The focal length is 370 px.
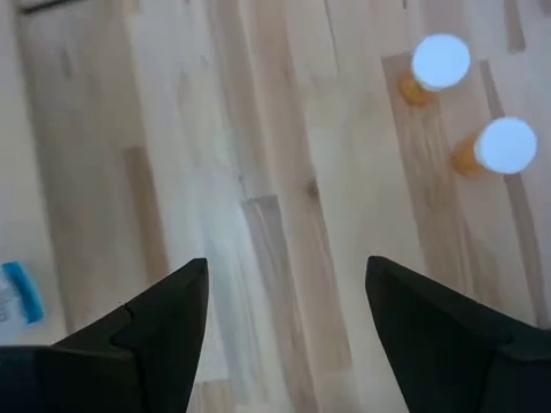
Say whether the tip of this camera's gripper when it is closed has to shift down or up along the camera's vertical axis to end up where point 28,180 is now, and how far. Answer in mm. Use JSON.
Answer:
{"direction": "up", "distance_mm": 40}

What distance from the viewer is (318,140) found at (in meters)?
0.393

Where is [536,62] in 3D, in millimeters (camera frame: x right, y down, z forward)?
(253, -140, 376)

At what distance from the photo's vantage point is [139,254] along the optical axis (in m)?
0.406

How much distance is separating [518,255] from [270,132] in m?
0.273

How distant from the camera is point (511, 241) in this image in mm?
373

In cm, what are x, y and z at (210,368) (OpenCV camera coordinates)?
(-7.0, 17.5, 39.4)

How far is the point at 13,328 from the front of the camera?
8.90 inches

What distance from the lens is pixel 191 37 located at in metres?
0.409

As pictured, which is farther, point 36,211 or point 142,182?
point 142,182

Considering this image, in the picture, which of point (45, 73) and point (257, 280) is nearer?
point (257, 280)

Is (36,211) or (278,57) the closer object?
(36,211)

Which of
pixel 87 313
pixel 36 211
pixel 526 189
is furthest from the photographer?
pixel 87 313

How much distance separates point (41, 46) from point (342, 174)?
38.4 cm

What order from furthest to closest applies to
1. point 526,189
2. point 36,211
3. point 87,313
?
point 87,313 → point 526,189 → point 36,211

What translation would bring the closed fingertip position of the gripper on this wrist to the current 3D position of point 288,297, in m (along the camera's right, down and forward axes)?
(0.010, 0.075, 0.280)

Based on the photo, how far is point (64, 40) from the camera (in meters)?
0.423

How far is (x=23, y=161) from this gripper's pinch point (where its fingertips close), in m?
0.250

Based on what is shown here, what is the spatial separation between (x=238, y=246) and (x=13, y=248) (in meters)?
0.205

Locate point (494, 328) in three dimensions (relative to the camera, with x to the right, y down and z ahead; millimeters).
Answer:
(37, 21, 65)

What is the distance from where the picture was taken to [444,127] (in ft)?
1.253

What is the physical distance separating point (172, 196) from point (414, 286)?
35.2 cm

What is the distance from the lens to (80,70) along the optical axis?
420 millimetres

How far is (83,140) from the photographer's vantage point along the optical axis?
1.367 feet

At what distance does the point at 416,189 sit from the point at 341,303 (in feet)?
0.451

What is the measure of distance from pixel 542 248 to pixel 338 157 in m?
0.214

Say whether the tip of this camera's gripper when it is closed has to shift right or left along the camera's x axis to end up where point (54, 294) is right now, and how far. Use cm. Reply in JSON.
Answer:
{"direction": "left", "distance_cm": 16.3}
